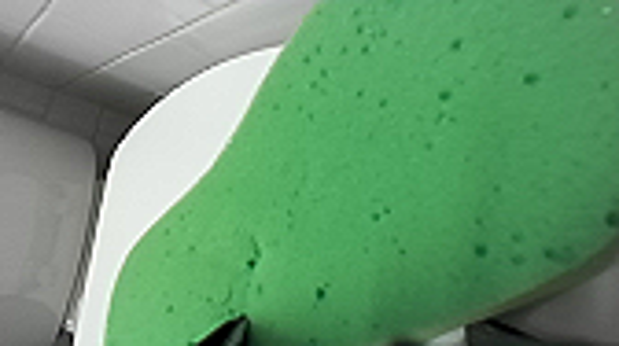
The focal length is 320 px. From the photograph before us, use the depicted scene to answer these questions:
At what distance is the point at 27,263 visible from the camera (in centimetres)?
32.9

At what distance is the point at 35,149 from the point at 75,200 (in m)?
0.069

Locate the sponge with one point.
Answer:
(396, 185)

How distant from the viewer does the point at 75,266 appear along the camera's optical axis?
354 mm

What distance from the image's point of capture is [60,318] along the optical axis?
339mm

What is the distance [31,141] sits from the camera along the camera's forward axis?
351 millimetres

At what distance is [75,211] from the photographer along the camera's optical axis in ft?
1.183

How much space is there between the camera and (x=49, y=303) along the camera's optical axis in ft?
1.102

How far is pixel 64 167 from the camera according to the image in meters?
0.360

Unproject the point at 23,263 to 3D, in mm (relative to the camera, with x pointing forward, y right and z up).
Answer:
(328, -284, -90)

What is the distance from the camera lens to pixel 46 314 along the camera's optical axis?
0.333 m

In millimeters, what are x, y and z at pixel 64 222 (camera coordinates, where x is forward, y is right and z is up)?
(353, -261, -52)

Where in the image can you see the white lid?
(171, 174)
